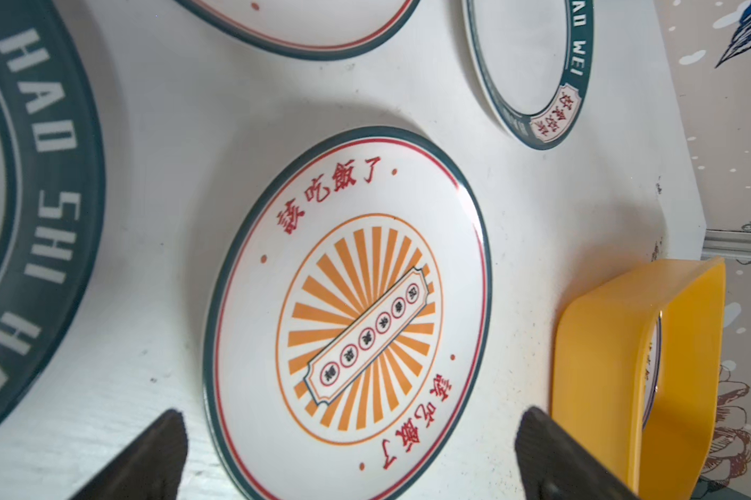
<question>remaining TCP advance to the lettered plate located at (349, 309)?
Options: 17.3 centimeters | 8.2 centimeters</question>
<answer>8.2 centimeters</answer>
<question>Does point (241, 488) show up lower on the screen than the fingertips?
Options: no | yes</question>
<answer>yes</answer>
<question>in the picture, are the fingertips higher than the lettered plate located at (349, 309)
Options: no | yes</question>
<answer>no</answer>
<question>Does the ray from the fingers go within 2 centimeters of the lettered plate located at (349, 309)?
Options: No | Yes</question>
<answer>No</answer>
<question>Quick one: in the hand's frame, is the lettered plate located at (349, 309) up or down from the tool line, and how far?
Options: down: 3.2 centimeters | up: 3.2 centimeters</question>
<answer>down: 3.2 centimeters</answer>
